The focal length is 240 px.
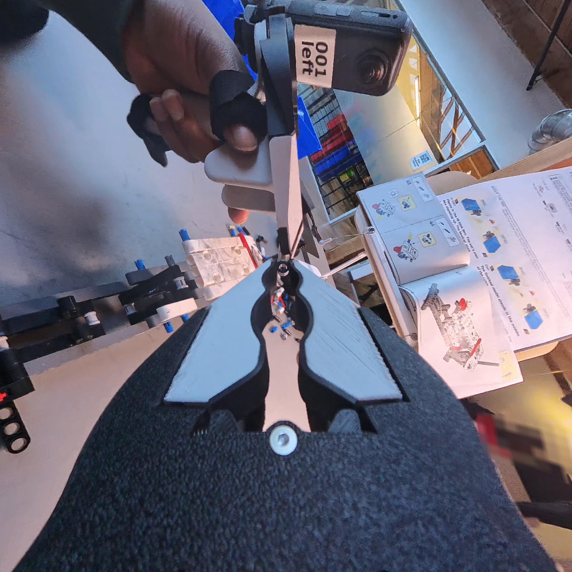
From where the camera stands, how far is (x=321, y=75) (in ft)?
0.627

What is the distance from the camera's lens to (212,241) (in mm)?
169

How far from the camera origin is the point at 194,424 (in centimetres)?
5.8

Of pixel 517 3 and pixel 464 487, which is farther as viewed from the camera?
pixel 517 3

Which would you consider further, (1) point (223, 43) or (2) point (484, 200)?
(2) point (484, 200)

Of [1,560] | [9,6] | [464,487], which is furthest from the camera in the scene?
[9,6]

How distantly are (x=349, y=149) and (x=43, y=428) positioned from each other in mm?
5523

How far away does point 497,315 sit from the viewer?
372 mm

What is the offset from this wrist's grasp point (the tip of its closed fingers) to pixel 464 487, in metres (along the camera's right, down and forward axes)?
(0.036, 0.055, -0.104)

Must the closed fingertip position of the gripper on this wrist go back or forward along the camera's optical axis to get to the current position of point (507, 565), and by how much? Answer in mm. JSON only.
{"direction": "back", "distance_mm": 116}

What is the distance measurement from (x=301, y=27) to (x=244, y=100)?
8.3cm

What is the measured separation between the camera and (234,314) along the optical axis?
93mm

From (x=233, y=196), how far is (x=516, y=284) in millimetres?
468

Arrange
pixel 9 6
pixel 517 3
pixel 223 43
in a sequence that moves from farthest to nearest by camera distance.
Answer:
pixel 517 3 > pixel 9 6 > pixel 223 43

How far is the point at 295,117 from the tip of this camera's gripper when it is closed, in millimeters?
90

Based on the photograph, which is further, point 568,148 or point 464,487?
point 568,148

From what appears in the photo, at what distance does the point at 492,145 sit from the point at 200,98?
459.0 cm

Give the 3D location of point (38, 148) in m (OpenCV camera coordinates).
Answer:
(-0.181, -0.101, 0.176)

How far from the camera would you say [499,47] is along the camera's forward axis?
334.9 cm

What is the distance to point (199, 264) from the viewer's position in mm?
153

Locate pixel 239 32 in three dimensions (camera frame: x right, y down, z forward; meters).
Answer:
(-0.035, -0.191, 0.181)

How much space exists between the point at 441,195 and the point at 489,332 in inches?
9.73

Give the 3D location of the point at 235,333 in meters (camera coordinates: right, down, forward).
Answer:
(-0.018, 0.017, 0.084)

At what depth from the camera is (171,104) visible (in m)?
0.157

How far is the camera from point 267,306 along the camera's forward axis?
0.339 feet

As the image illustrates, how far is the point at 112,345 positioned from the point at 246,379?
6.00 inches

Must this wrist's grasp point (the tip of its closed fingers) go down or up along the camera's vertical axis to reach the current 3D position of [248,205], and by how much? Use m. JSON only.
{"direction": "up", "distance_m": 0.044}
